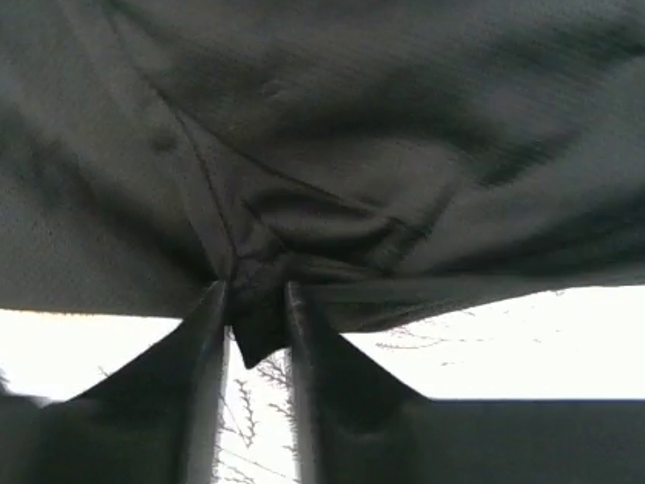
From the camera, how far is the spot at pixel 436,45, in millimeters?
Roughly 130 mm.
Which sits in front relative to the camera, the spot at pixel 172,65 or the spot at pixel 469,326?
The spot at pixel 172,65.
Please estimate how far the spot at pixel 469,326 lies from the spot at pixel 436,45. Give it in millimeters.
Roughly 73 mm.
